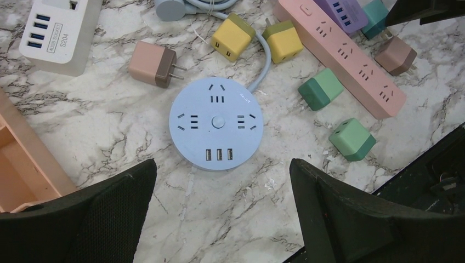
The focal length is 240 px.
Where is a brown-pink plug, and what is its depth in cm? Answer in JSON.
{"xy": [153, 64], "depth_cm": 26.4}
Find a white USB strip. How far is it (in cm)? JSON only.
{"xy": [60, 33], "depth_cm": 24.5}
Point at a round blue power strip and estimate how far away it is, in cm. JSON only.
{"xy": [216, 123], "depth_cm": 26.6}
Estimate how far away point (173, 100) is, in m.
0.290
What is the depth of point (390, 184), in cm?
34.0
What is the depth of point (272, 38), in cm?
30.7
